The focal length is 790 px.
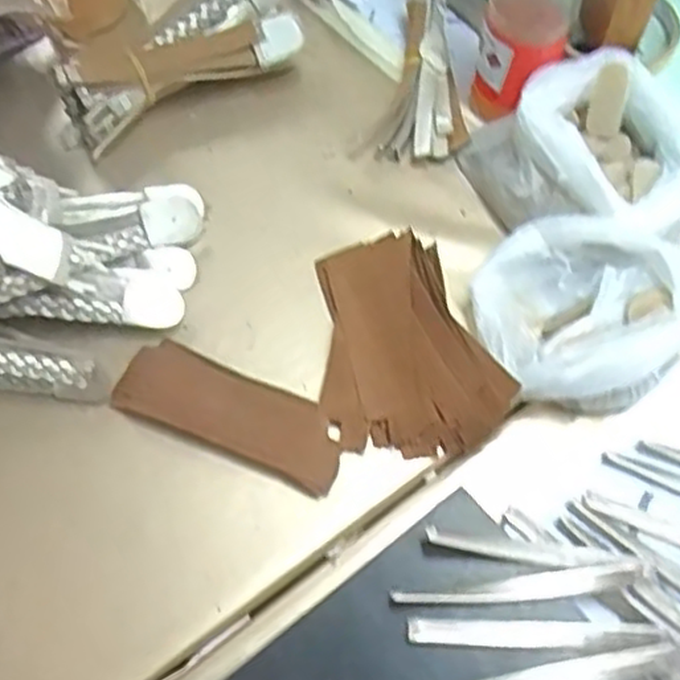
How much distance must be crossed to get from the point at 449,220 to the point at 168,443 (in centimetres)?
22.0

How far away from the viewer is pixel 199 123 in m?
0.54

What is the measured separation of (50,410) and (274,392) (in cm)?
12.5

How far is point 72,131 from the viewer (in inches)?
21.03

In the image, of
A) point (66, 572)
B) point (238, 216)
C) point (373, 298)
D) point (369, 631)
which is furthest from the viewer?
point (238, 216)

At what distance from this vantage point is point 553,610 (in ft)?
1.20

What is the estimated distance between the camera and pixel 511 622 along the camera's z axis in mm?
364

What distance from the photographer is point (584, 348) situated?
0.41 meters

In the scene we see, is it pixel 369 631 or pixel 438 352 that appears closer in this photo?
pixel 369 631

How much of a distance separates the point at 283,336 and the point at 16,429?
0.16 metres

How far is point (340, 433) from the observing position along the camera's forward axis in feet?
1.41

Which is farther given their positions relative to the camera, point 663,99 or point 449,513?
point 663,99

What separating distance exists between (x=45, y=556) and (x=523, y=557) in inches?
9.63

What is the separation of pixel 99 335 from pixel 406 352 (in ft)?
0.57

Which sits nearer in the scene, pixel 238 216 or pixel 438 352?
pixel 438 352

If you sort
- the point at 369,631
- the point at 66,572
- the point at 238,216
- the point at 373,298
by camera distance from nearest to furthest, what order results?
the point at 369,631 < the point at 66,572 < the point at 373,298 < the point at 238,216

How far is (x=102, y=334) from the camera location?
455 millimetres

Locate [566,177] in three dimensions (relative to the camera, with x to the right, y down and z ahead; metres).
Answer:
(0.127, -0.090, 0.446)

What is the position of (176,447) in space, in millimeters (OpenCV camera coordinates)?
(-88, 58, 426)

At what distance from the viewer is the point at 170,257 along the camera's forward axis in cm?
48.3

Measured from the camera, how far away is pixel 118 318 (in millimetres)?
457

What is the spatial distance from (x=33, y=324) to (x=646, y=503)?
352 millimetres

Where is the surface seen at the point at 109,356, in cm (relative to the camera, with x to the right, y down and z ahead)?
(-13.0, 1.0, 45.0)
